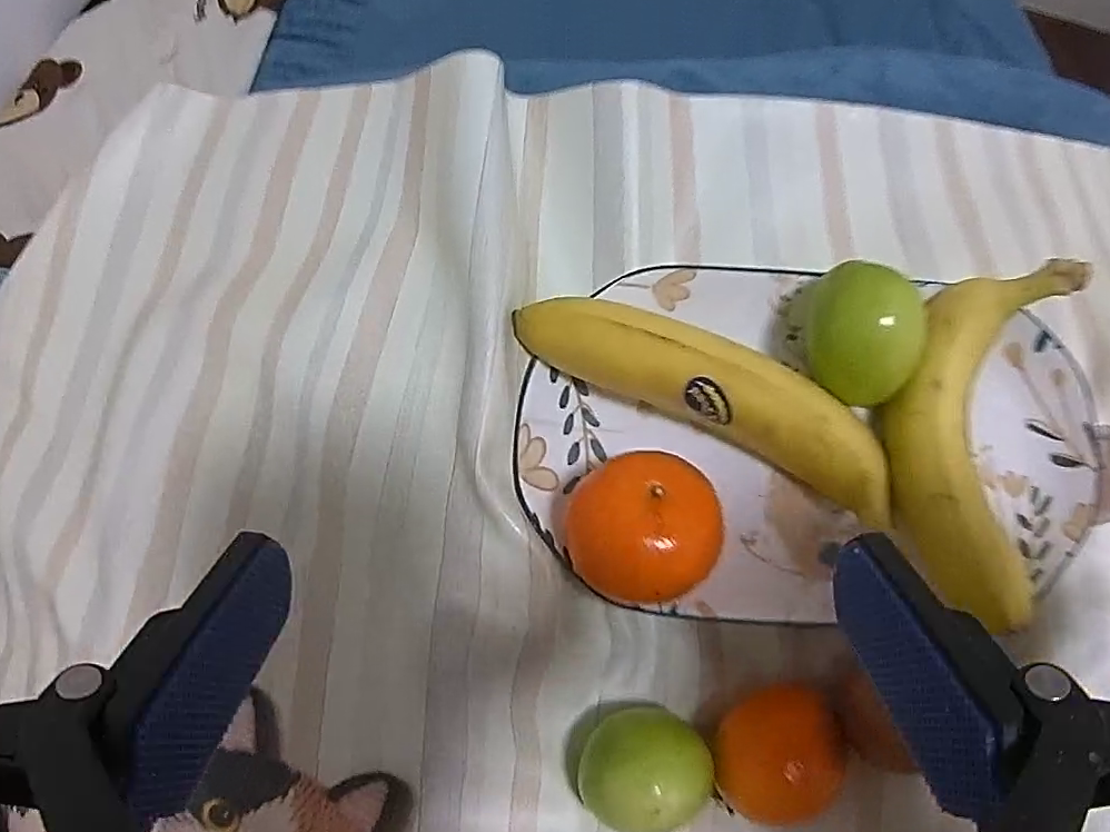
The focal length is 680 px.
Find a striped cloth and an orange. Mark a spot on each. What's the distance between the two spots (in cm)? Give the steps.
Striped cloth: at (288, 298), depth ~ 30.8 cm
Orange: at (644, 526), depth ~ 23.7 cm
Gap in the image plane ~ 18.1 cm
Depth gap = 30.8 - 23.7 = 7.1 cm
Straight-line distance = sqrt(gap in the image plane**2 + depth gap**2) = sqrt(18.1**2 + 7.1**2) = 19.4 cm
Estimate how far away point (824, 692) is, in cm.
23.8
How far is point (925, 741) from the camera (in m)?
0.068
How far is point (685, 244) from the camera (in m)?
0.320
